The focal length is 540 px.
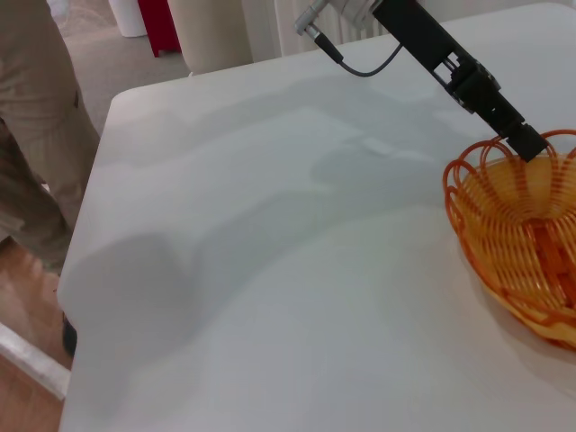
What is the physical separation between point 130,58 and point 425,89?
2507 mm

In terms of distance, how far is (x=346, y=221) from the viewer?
1.296 ft

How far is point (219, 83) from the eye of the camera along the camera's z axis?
662mm

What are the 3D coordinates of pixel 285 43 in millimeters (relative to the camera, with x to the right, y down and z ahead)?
(-24, -538, 1693)

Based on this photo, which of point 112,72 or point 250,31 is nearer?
point 250,31

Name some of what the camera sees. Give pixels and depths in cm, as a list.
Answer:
- basket (526,229): 34.9 cm

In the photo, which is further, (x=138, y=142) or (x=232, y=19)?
(x=232, y=19)

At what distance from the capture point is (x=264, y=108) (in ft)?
1.906

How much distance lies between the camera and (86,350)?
332 millimetres

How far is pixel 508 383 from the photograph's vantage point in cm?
26.9

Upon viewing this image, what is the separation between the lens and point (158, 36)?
269.0 cm

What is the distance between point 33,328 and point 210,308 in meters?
1.236

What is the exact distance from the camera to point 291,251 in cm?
37.7

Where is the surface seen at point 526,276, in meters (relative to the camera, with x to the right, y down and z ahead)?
(0.134, 0.034, 0.318)

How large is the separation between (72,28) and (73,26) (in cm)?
4.5

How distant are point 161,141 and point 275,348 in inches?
12.36

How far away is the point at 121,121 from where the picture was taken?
616 millimetres

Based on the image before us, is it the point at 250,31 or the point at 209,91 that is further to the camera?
the point at 250,31
